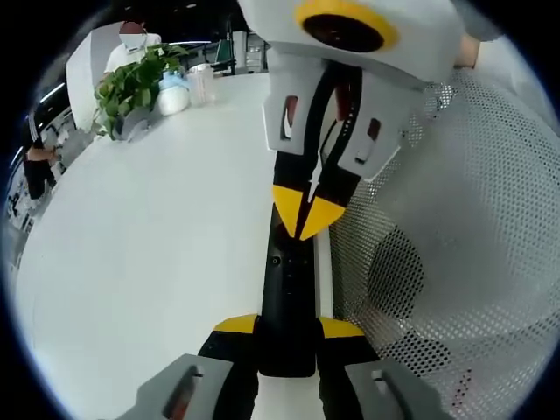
pixel (178, 290) or pixel (266, 377) in front	pixel (266, 377)
pixel (283, 167) camera distance (inches)	4
pixel (283, 167) distance from pixel (189, 240) (inches)	5
